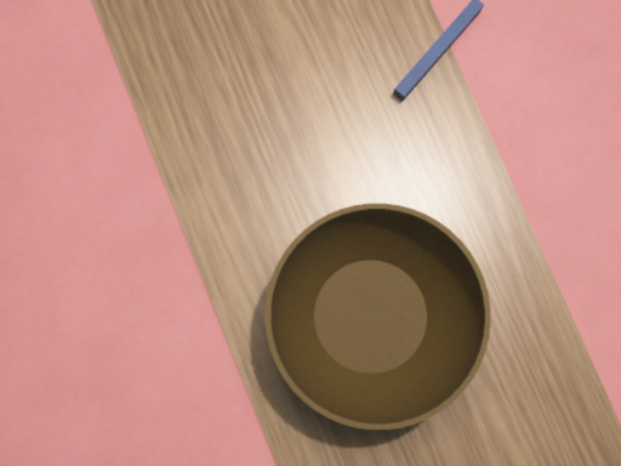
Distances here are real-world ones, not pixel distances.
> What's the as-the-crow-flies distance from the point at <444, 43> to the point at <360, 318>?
~18.9cm
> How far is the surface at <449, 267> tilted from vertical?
~20°
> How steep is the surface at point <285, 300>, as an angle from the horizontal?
~70°
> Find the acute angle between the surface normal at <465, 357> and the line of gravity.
~77°
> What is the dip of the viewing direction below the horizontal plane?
~83°
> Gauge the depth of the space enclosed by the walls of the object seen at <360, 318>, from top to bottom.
~6.6cm
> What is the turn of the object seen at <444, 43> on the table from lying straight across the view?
~49°
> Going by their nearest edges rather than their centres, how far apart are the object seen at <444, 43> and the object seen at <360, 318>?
~9.0cm
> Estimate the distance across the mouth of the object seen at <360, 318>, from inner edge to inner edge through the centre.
~12.1cm
